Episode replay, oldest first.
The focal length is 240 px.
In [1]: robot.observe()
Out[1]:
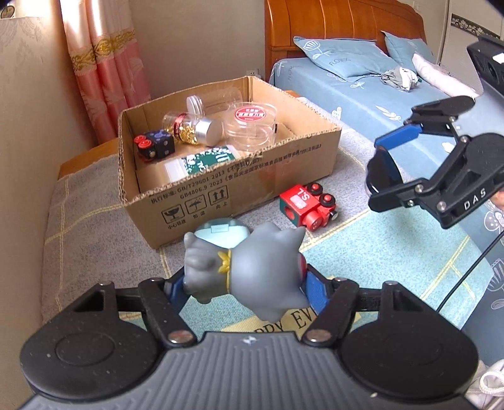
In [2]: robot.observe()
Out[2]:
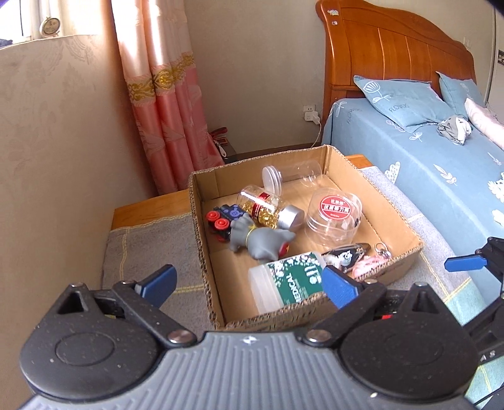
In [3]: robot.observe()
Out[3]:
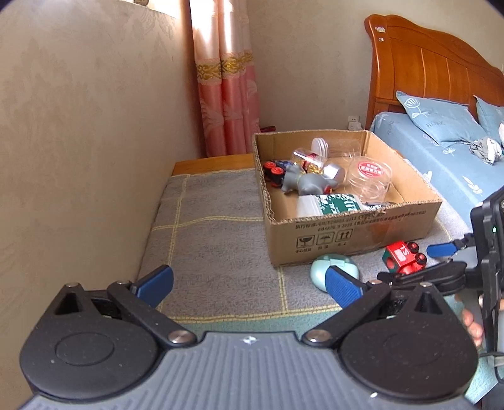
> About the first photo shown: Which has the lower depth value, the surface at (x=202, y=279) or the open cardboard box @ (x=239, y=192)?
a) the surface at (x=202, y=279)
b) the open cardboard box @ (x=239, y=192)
a) the surface at (x=202, y=279)
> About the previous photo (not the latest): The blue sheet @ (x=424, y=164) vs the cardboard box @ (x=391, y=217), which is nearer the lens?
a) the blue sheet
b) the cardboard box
b) the cardboard box
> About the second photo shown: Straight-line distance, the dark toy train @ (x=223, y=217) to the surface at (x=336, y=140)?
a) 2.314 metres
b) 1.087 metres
b) 1.087 metres
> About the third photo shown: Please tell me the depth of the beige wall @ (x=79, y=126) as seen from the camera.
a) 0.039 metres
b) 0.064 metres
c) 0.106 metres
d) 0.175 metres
d) 0.175 metres
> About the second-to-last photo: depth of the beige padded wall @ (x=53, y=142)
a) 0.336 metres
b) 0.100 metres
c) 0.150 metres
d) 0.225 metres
d) 0.225 metres
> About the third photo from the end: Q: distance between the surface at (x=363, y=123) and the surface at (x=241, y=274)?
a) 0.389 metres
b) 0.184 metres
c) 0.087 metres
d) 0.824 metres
d) 0.824 metres
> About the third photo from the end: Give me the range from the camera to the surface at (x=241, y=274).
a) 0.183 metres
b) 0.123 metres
b) 0.123 metres
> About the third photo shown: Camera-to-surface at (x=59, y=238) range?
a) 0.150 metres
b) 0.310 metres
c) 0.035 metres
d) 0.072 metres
a) 0.150 metres
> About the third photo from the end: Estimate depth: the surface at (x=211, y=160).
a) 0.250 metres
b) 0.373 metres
a) 0.250 metres
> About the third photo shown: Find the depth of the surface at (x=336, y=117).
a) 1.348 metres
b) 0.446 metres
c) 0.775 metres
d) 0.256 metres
a) 1.348 metres
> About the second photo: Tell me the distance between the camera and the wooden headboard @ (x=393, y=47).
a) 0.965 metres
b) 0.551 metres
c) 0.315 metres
a) 0.965 metres
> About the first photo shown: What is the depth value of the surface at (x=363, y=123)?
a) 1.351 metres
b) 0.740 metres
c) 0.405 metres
b) 0.740 metres
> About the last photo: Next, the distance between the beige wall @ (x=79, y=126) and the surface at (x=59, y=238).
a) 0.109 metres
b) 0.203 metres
a) 0.109 metres
